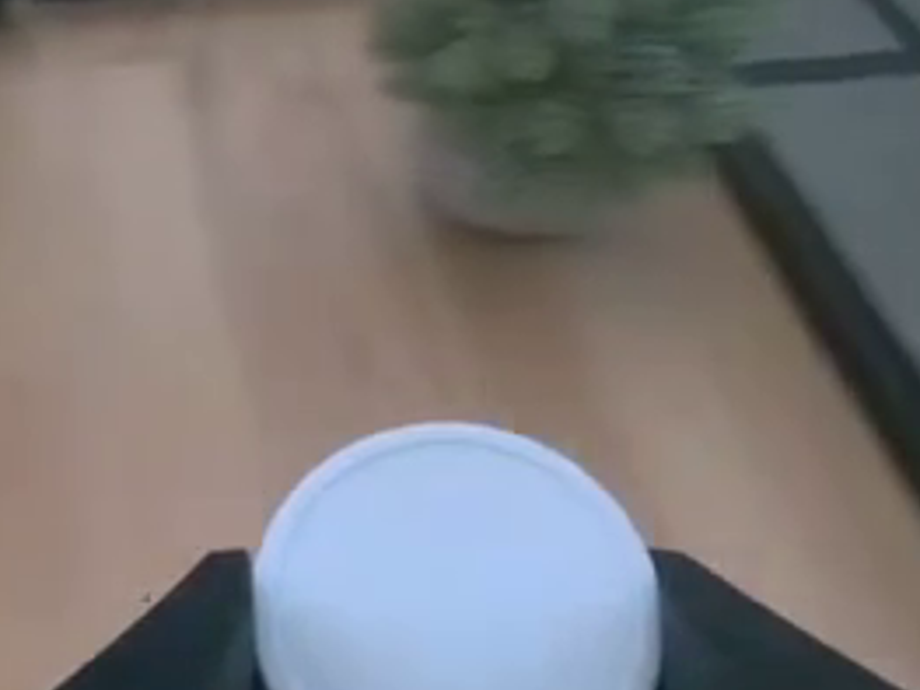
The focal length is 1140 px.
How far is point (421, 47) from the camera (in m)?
0.42
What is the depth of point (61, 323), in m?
0.45
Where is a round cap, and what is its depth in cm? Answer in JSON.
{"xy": [453, 565], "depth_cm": 9.8}
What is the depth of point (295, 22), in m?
0.59
